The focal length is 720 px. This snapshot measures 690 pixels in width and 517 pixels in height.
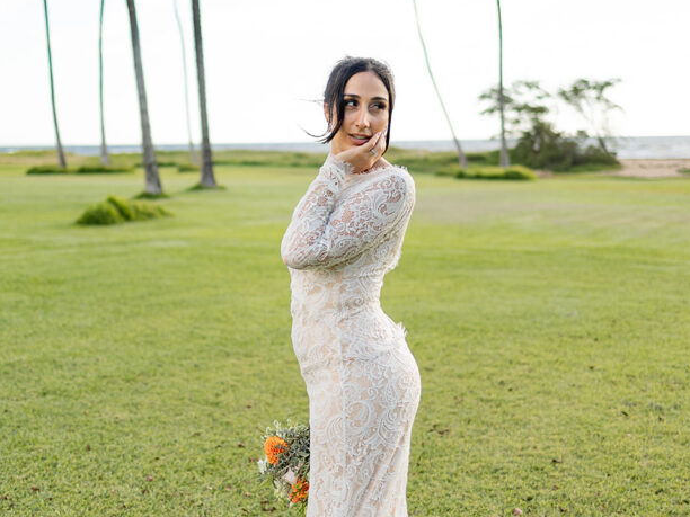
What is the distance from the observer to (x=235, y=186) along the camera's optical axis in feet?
81.3

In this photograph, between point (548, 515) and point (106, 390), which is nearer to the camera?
point (548, 515)

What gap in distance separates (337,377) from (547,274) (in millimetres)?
8194

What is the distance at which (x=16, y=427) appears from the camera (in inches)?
180

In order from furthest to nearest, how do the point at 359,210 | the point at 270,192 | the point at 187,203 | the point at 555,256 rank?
the point at 270,192 → the point at 187,203 → the point at 555,256 → the point at 359,210

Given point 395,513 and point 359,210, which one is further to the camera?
point 395,513

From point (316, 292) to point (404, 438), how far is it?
0.56m

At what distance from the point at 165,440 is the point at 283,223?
10.9 meters

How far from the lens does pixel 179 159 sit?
47.9 metres

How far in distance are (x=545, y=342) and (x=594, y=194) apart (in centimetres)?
1597

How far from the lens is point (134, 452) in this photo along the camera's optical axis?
14.2ft

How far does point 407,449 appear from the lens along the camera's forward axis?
2.42 metres

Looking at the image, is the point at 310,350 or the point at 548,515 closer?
the point at 310,350

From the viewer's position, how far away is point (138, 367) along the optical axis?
5767mm

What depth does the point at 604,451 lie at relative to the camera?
4.54 m

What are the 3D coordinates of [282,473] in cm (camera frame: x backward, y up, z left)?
(-267, -78, 23)

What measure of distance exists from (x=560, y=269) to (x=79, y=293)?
6.43 m

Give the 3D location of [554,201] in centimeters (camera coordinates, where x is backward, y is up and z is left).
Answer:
(-1959, 157, -559)

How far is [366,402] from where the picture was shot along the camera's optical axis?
7.37 feet

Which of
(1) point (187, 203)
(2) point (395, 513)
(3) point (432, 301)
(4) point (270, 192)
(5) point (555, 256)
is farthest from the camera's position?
(4) point (270, 192)

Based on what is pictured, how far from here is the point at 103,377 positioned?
552 centimetres

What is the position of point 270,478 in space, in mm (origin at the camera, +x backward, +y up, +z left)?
(-2767, -824, 285)

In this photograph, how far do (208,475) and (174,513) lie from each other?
42cm
